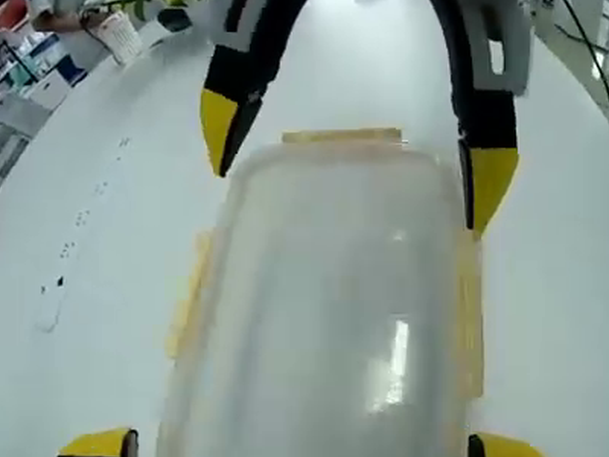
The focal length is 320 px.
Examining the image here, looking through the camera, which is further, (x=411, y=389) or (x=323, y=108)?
(x=323, y=108)

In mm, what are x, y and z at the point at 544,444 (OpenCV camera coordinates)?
(132, 108, 108)

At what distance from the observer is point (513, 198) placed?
0.20 metres

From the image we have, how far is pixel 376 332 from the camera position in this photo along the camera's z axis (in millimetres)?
165

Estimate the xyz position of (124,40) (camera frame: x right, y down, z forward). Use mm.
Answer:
(-451, -511, 634)

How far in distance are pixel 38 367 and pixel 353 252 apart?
1.052 feet

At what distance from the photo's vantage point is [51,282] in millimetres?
284

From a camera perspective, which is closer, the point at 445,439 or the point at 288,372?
the point at 445,439

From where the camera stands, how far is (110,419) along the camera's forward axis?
0.571ft

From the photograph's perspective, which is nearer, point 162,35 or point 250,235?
point 250,235

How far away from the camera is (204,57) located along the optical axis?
0.54 metres

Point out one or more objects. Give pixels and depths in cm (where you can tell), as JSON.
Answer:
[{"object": "white table", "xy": [52, 367], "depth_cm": 21.5}, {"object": "clear plastic food container", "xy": [334, 337]}]

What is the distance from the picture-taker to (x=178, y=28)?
667 millimetres

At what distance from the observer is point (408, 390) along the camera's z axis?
0.14 meters

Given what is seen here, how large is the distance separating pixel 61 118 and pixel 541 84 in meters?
1.10

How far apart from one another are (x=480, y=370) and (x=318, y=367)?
0.298ft

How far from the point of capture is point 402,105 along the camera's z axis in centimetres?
29.5

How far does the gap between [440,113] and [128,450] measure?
1.082 ft
